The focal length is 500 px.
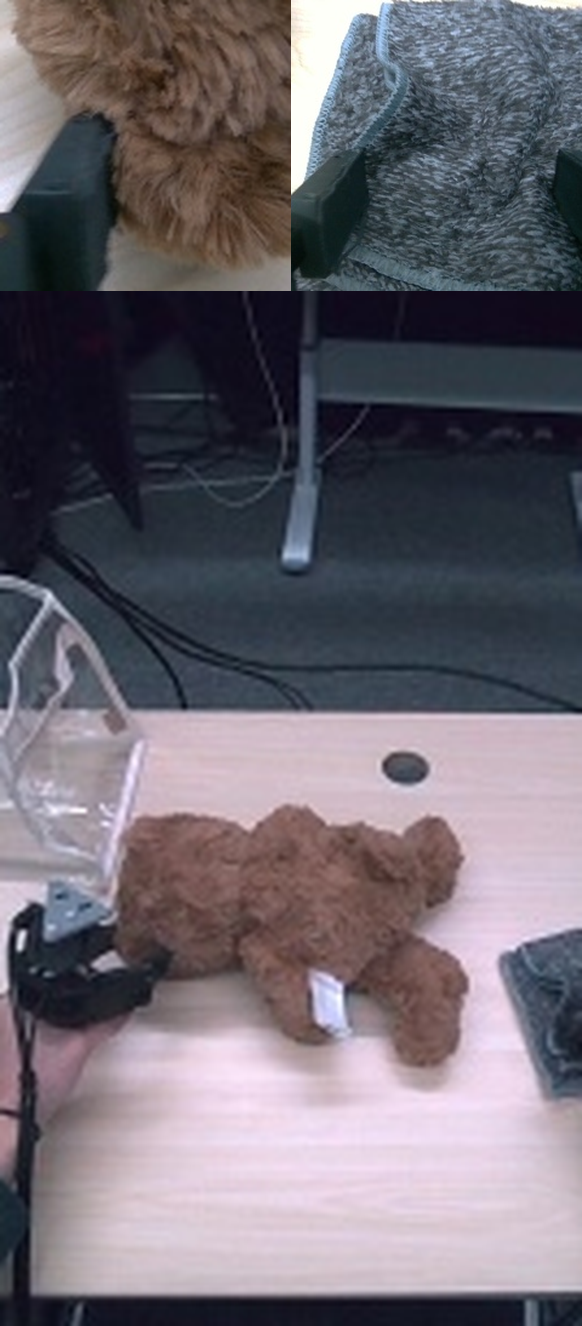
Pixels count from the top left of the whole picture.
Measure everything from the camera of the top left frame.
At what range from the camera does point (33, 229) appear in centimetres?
7.5

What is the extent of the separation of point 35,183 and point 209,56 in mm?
35

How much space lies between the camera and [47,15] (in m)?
0.091

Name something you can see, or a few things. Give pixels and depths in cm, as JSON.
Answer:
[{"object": "brown teddy bear", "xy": [248, 19], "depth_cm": 8.2}]

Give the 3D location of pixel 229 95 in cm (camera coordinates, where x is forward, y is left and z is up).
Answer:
(8.5, -1.5, 0.9)

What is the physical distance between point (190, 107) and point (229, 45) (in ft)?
0.041

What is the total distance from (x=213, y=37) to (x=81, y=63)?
0.97 inches

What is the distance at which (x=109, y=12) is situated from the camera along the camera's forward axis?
8.8cm

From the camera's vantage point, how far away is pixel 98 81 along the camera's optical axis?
0.092m

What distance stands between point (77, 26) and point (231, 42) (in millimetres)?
28

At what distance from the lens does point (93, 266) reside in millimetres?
80

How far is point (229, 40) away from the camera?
0.083 meters

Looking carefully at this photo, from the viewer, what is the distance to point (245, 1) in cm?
8.1

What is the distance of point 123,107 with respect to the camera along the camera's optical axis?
92 millimetres

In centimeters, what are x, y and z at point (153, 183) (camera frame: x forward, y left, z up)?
(9.1, -0.2, -0.7)
